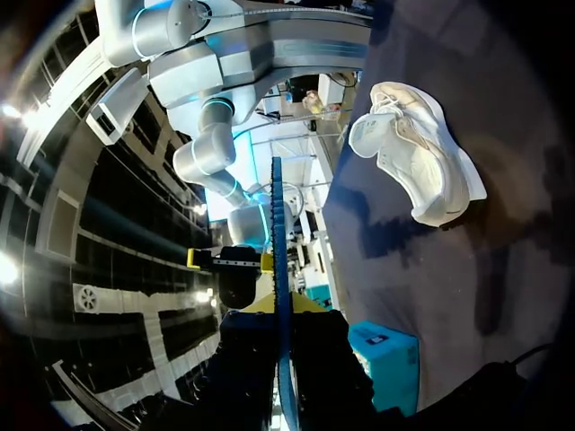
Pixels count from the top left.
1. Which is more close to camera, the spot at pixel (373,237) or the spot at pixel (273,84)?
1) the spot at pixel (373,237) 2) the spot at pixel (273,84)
1)
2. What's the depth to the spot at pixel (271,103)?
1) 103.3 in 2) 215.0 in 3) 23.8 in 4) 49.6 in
1)
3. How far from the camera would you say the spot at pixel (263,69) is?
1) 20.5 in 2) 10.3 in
1)
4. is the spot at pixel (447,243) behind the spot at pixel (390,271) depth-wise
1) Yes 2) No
2)
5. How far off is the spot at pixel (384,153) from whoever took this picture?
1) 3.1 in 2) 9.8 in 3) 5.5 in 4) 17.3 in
2)
